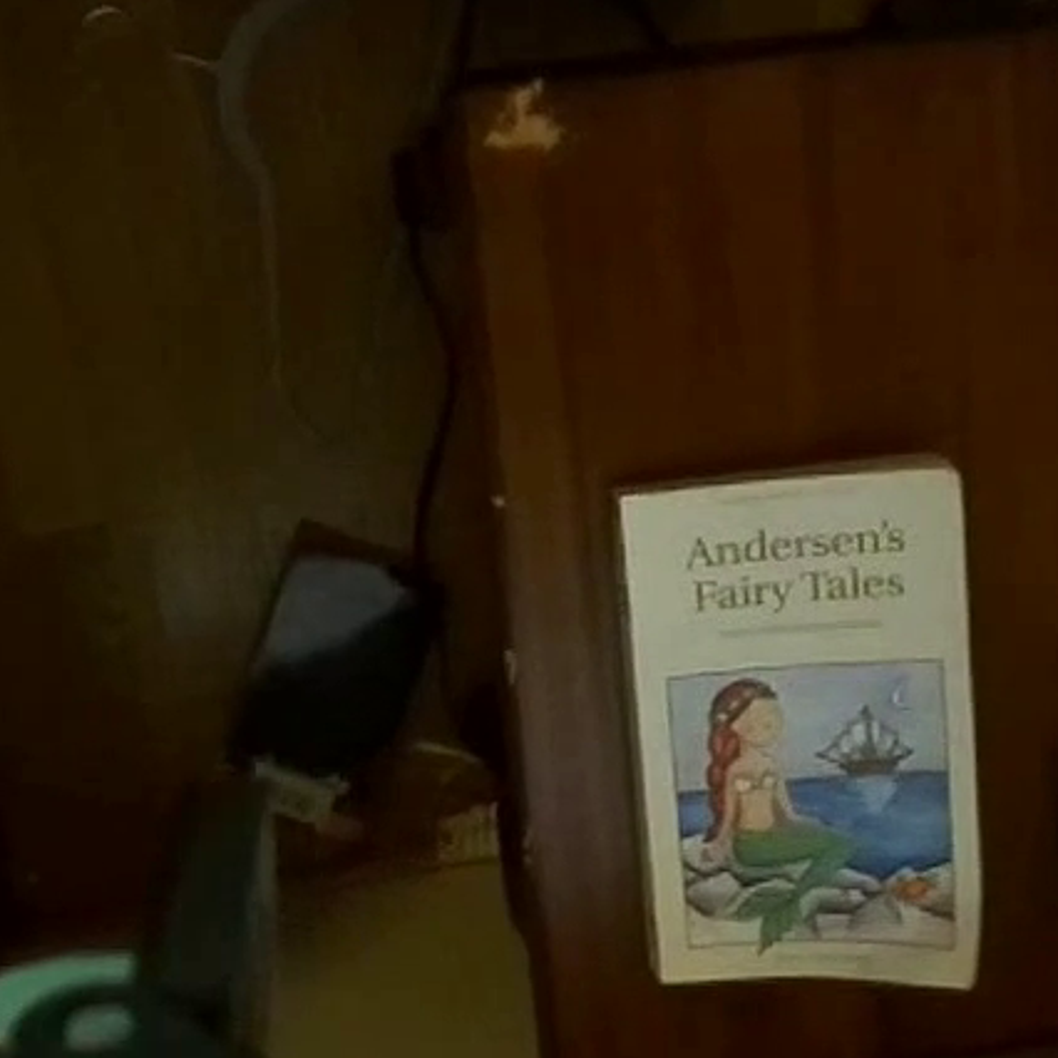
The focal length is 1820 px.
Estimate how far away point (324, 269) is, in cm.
119.3
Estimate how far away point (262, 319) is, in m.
1.196
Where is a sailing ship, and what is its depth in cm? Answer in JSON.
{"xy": [868, 748], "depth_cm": 69.7}
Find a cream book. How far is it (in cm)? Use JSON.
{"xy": [788, 569], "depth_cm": 68.6}
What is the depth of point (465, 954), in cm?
110.0
